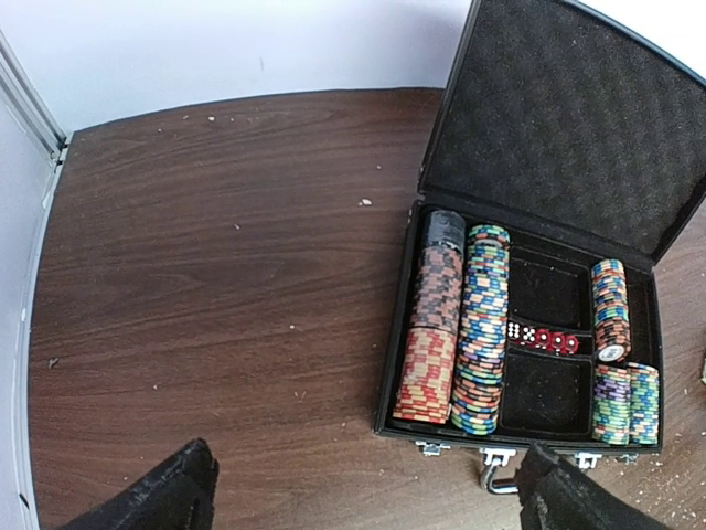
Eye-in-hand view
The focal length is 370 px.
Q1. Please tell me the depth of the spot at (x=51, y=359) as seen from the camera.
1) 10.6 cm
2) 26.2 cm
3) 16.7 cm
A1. 2

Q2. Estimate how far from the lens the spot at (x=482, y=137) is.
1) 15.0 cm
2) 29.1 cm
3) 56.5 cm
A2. 2

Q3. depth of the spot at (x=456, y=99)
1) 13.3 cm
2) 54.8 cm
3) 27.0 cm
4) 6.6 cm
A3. 3

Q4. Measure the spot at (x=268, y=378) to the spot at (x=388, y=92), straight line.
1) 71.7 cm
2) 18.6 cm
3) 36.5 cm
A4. 3

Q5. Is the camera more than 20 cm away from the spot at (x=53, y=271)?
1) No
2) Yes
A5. 2

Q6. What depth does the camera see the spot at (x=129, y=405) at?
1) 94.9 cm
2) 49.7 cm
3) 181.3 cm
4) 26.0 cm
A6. 4

